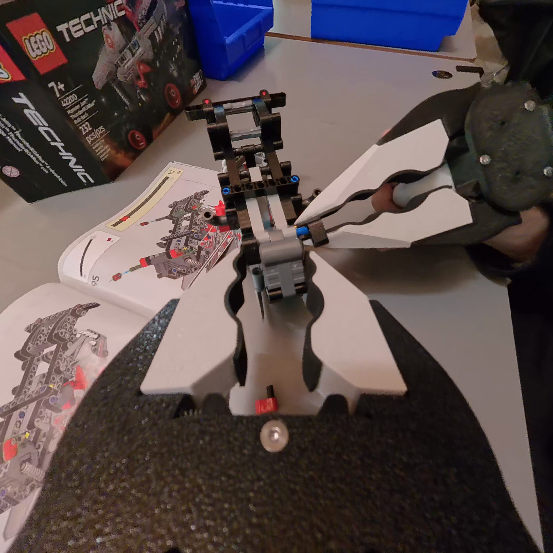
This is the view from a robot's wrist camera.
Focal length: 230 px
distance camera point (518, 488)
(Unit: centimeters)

About 14 cm from the camera.

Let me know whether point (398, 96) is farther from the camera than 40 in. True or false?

false

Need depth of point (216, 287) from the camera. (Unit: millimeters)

Approximately 101 mm.

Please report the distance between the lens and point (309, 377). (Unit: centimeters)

Looks like 8 cm.

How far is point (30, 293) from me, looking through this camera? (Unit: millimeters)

Around 190 mm.

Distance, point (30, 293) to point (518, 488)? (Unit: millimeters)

Estimated: 371 mm.

